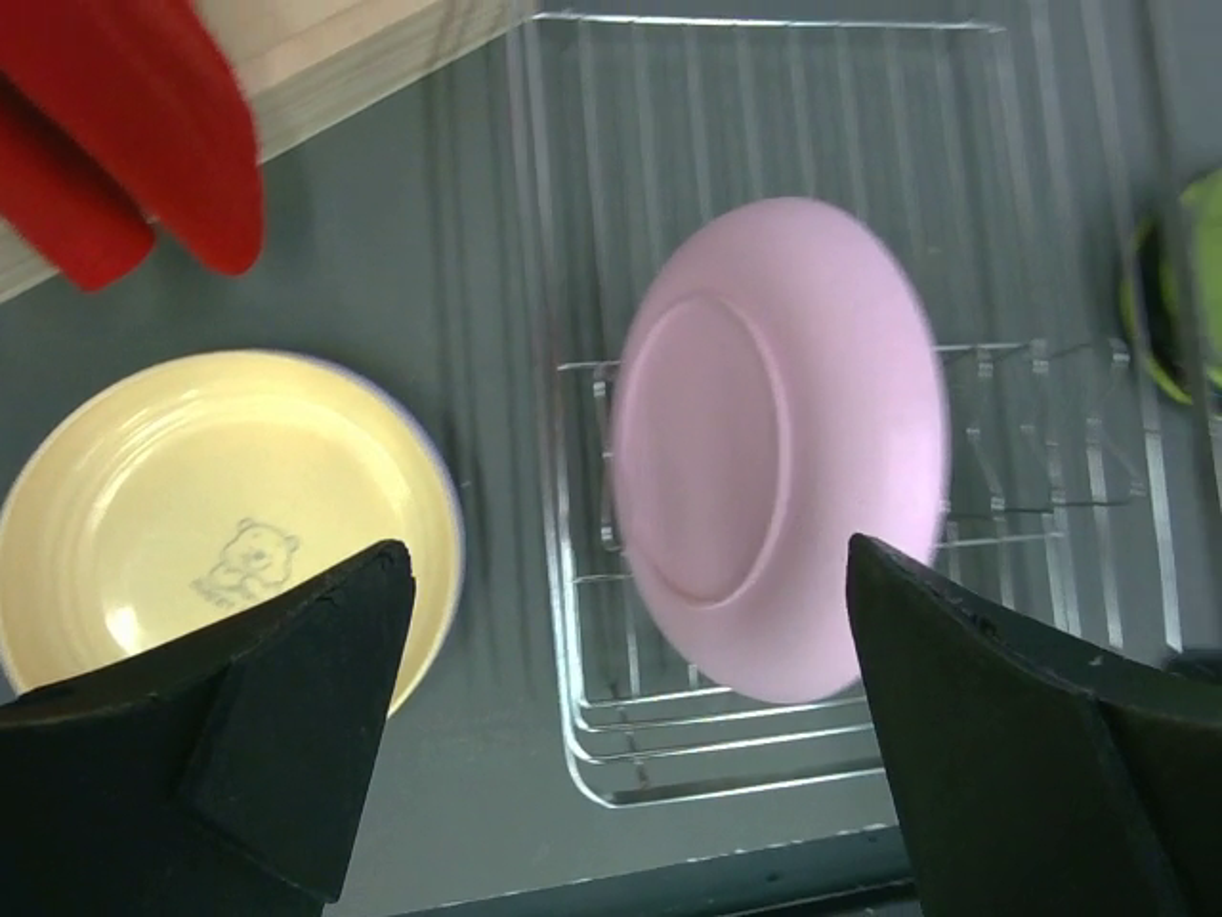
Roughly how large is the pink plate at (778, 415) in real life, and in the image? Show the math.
Real size ~ 17.8 cm
Edge pixels: (772, 201), (787, 701)
Size in the image = sqrt((787 - 772)**2 + (701 - 201)**2) = 500 px
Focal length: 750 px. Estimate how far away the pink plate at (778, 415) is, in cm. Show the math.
Distance from the camera = focal length * real size / size in the image = 750 * 17.8 / 500 = 26.7 cm
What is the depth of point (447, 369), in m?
0.399
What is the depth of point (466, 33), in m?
0.402
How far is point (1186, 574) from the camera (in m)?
0.453
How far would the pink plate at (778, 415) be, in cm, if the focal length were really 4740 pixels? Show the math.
Distance from the camera = focal length * real size / size in the image = 4740 * 17.8 / 500 = 168.7 cm
